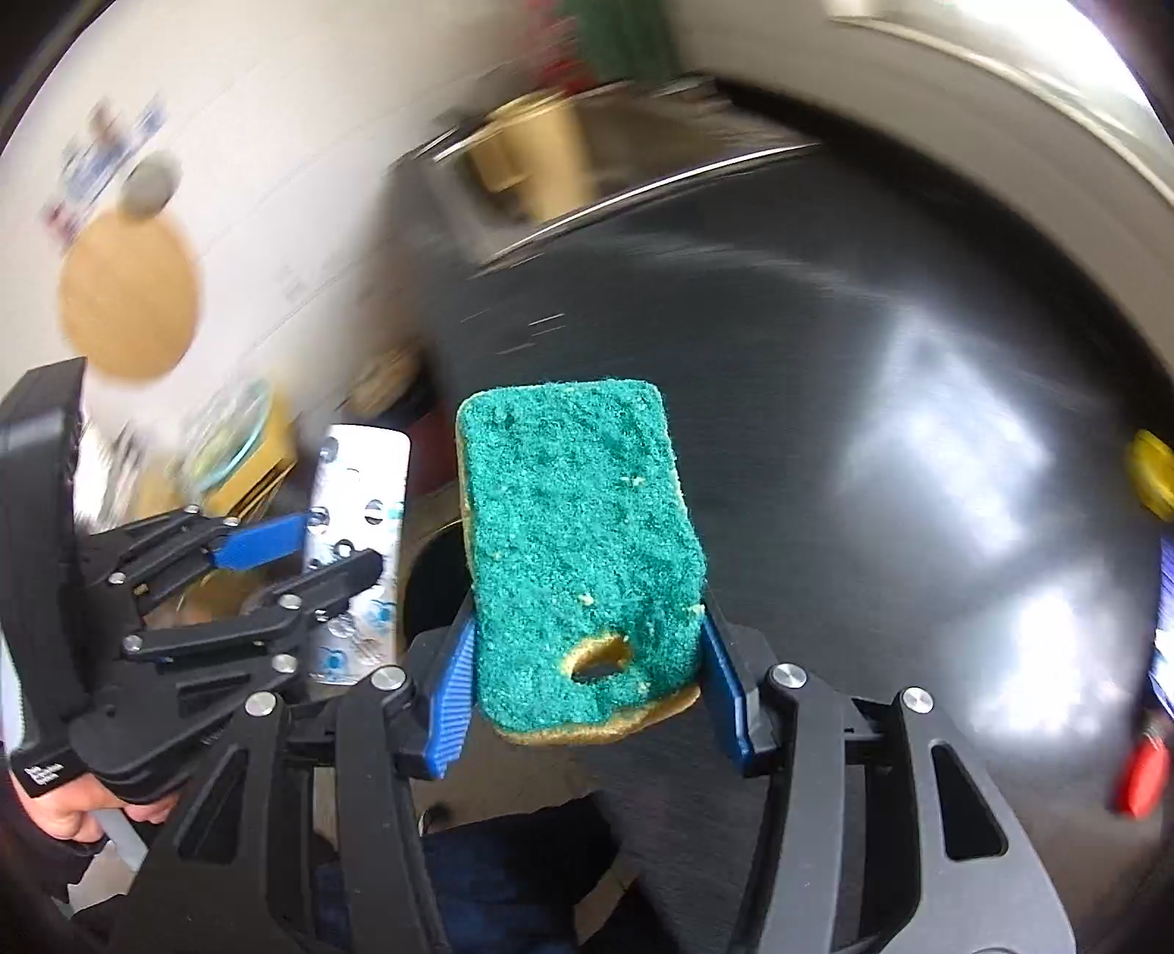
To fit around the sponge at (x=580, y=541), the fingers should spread 5.6 cm.
